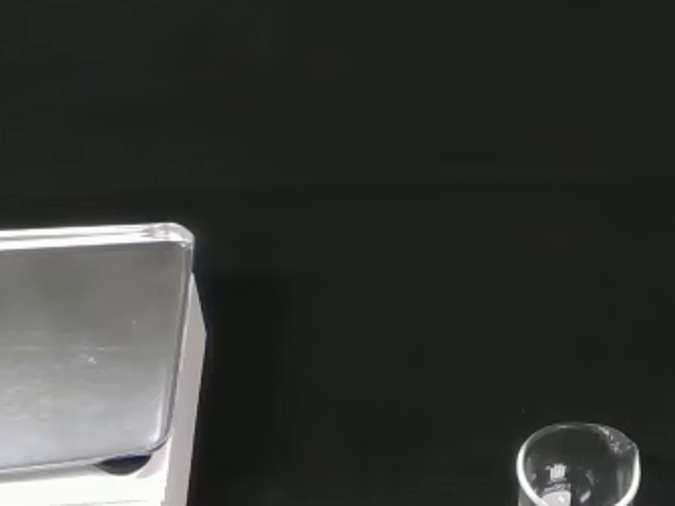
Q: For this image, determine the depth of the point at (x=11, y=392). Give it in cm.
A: 58 cm
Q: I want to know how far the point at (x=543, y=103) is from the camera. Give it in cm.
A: 86 cm
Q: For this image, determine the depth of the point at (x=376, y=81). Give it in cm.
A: 89 cm
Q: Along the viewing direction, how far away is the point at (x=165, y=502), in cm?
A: 56 cm
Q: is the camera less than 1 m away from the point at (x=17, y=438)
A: Yes
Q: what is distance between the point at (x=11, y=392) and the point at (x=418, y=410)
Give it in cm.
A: 21 cm
